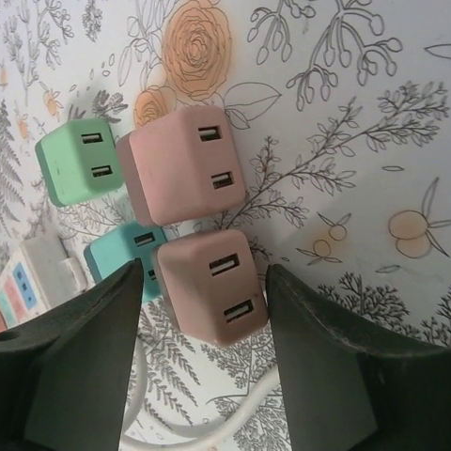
whats the distance to the white power strip from the gripper fingers
I need it in centimetres. Answer: 17.0 cm
